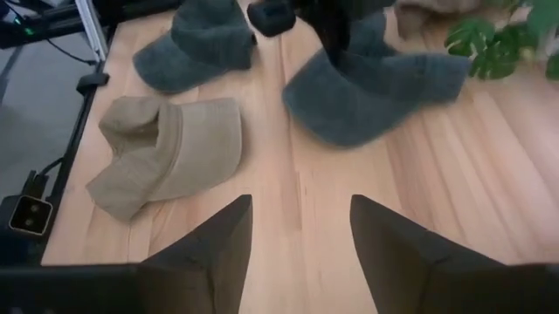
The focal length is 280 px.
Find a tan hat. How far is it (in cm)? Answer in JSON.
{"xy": [175, 142], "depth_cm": 34.2}
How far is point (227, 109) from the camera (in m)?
0.368
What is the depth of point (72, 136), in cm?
45.2
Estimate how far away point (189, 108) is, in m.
0.372
